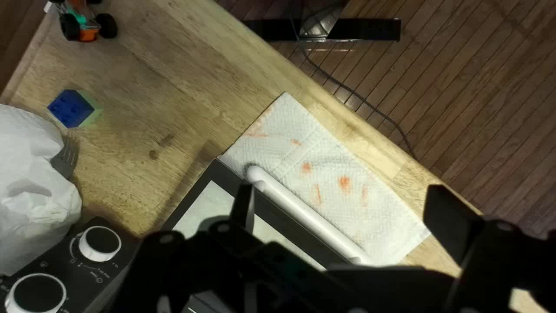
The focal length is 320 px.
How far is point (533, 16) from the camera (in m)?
1.10
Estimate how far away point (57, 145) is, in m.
0.41
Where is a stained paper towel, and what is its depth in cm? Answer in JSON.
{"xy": [330, 174], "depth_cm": 41.6}
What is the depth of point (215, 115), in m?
0.41
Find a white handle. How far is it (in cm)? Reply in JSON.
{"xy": [304, 212], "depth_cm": 39.6}
